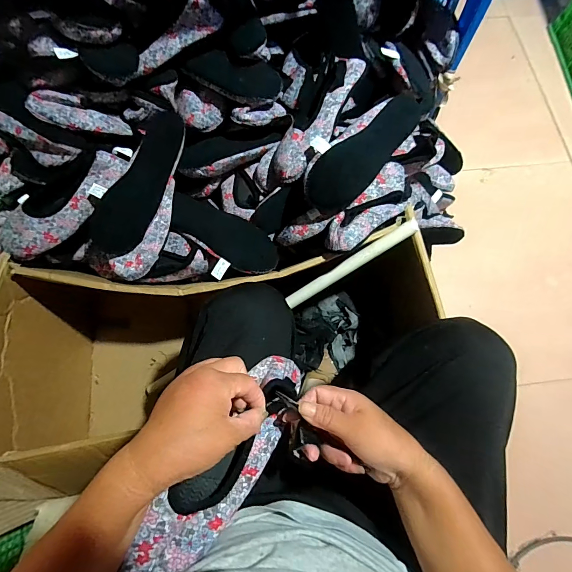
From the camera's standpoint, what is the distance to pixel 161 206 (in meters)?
0.622

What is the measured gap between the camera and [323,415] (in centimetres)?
34.4

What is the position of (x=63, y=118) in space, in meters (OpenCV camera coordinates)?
(-0.389, -0.294, 0.608)

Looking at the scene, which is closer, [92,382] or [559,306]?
[92,382]

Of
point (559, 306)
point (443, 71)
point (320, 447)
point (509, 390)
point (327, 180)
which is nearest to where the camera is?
point (320, 447)

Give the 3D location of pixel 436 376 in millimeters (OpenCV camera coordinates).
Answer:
(189, 114, 437)

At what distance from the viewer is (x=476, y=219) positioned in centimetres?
101.7

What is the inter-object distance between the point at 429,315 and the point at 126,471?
0.485m

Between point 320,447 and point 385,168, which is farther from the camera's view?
point 385,168

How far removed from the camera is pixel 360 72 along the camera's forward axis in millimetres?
622

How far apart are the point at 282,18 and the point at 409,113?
13.33 inches

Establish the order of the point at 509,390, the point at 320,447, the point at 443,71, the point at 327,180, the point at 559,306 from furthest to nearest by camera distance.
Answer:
1. the point at 559,306
2. the point at 443,71
3. the point at 327,180
4. the point at 509,390
5. the point at 320,447

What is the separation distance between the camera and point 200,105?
0.667m

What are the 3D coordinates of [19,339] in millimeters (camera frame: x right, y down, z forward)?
(-474, 94, 618)

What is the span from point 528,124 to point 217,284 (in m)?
1.316

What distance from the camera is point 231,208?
67.2 cm

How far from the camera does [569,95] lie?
1.166 metres

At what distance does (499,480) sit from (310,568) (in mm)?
256

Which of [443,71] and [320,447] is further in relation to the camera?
[443,71]

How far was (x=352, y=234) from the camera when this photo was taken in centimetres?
58.9

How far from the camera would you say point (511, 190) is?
3.337 ft

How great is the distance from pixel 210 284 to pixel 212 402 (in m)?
0.340

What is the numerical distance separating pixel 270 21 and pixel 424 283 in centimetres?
60.3
